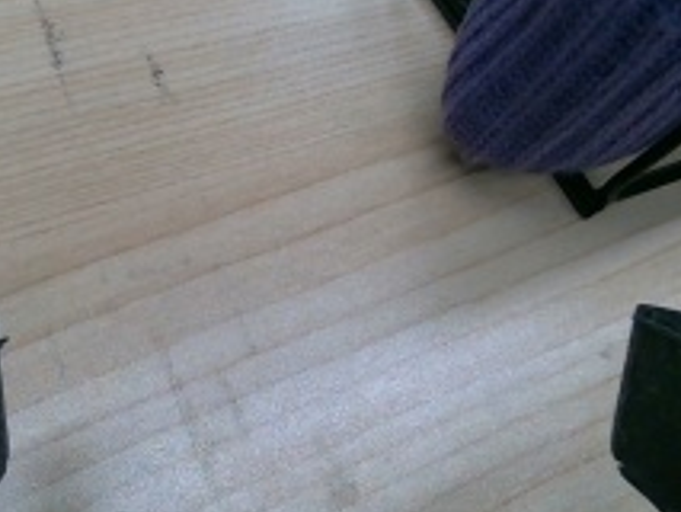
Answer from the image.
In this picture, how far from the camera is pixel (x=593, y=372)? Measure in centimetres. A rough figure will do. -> 15 cm
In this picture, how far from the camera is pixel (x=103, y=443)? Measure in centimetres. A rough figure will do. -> 12 cm
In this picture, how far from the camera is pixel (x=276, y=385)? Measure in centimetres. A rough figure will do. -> 13 cm
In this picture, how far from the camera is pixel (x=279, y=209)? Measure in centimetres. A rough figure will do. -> 15 cm
